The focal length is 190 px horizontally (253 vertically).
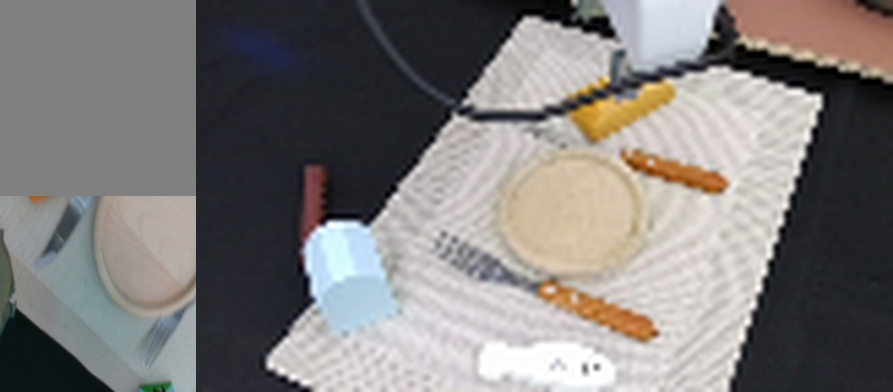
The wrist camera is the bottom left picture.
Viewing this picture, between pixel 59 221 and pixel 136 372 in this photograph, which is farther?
pixel 136 372

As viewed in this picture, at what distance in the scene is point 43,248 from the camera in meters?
0.196

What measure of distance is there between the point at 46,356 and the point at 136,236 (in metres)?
0.159

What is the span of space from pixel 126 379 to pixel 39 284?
0.158 meters

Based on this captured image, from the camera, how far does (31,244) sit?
0.634ft

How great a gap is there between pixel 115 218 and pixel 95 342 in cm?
12.0

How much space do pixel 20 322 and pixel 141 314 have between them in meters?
0.144

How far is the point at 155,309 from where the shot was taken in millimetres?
223

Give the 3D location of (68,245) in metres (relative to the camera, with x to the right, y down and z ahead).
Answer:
(-0.031, -0.039, 0.196)

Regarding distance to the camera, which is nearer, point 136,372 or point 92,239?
point 92,239

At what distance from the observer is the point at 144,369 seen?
267 millimetres

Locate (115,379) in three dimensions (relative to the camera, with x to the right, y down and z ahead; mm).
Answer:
(26, 89, 268)

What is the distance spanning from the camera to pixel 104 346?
9.76 inches

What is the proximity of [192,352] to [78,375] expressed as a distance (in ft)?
0.525

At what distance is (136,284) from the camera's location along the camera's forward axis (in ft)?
0.714

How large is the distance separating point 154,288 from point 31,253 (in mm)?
141

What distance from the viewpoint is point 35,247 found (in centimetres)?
19.5

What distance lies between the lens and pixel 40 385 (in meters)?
0.262

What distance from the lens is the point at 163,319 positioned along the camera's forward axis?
0.787 feet

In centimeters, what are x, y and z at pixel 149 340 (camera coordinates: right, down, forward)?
(6.9, 4.5, 25.0)
